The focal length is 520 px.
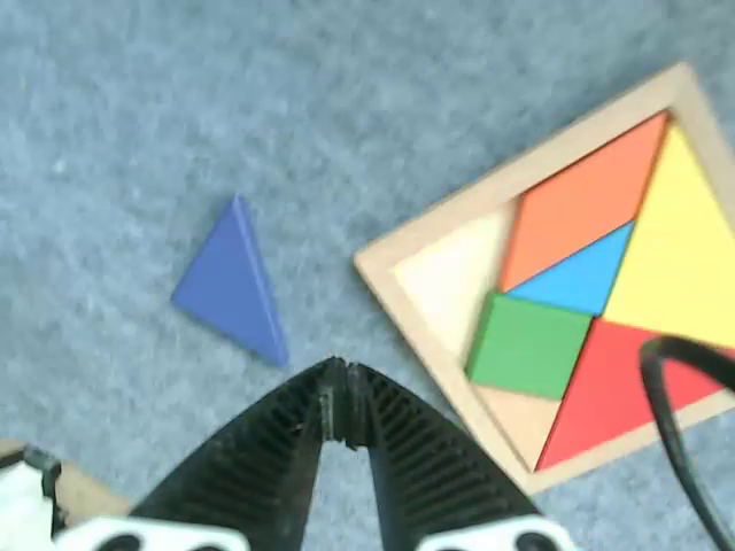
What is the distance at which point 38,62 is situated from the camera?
0.545ft

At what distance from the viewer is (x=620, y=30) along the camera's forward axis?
159 millimetres

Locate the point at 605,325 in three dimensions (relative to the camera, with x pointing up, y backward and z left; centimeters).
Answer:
(-1.7, -17.8, -7.7)

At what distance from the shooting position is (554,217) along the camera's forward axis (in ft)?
0.550

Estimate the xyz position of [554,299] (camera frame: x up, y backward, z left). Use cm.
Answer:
(-0.8, -17.6, -5.9)

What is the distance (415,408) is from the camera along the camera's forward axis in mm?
107

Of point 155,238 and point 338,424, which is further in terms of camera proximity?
point 155,238

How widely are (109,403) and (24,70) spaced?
0.404 ft

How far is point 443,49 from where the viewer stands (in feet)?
0.532

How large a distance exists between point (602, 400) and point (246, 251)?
137 mm

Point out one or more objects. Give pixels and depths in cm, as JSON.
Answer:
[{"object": "blue triangle", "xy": [231, 288], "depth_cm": 17.9}, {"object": "wooden tray", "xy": [442, 277], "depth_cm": 18.2}]

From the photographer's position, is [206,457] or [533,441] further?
[533,441]

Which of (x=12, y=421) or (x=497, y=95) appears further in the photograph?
(x=12, y=421)

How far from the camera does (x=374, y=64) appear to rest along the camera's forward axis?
0.538 feet

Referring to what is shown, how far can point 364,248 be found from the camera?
0.580 ft

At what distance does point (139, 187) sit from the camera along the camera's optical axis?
0.177 m

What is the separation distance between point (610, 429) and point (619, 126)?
0.108 m

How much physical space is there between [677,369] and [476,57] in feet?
0.418
